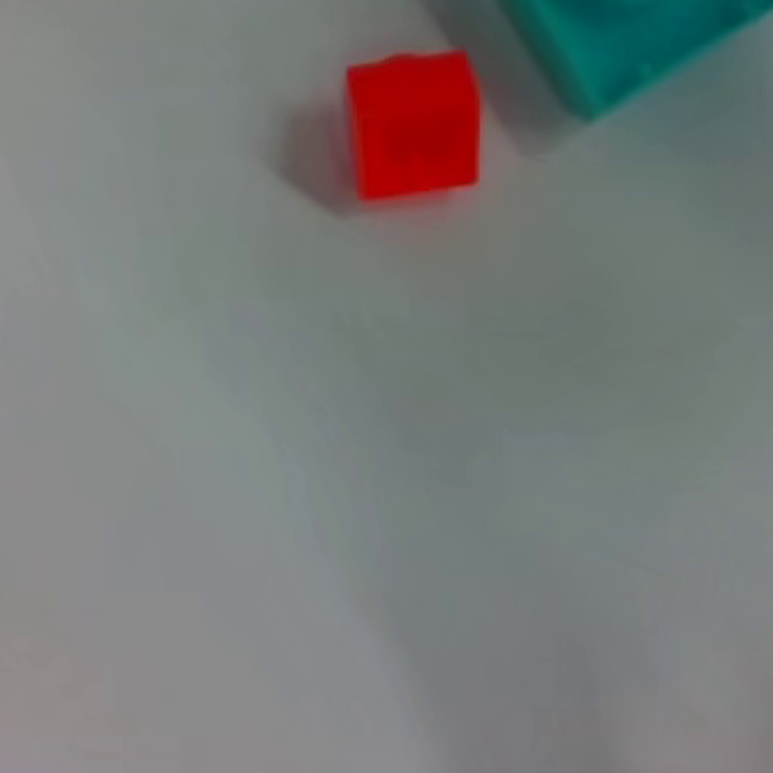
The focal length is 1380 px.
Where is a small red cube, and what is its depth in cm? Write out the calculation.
Location: (410, 103)
Edge pixels: (408, 55), (424, 193)
Apparent span = √((424 − 408)² + (193 − 55)²) = 139 px
Real span ≈ 1.8 cm
Depth = focal length × real span ÷ apparent span = 1380 × 1.8 ÷ 139 = 17.9 cm
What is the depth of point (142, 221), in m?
0.182
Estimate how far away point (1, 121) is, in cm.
18.1
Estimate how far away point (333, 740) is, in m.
0.179
